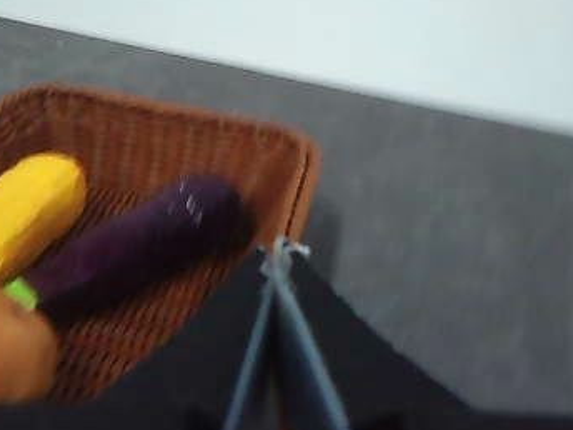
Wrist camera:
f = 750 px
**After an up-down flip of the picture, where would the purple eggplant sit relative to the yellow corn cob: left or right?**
right

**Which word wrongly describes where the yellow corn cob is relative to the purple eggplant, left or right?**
right

